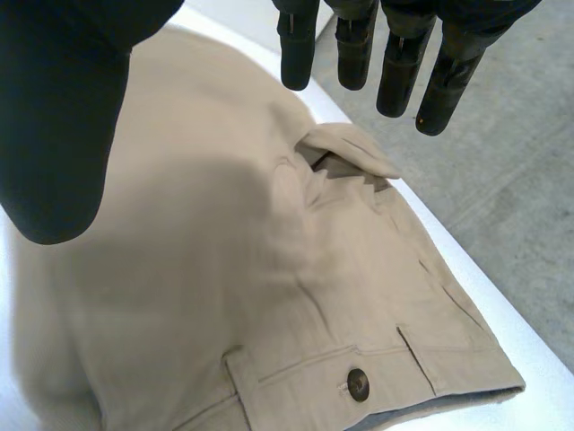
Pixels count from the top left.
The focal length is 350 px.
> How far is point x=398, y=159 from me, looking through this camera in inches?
28.7 in
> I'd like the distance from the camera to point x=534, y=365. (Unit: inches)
18.1 in
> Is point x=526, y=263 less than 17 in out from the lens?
no
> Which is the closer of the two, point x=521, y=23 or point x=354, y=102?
point x=521, y=23
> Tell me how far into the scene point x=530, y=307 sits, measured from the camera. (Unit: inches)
21.9 in
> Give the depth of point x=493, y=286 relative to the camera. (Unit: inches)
23.0 in
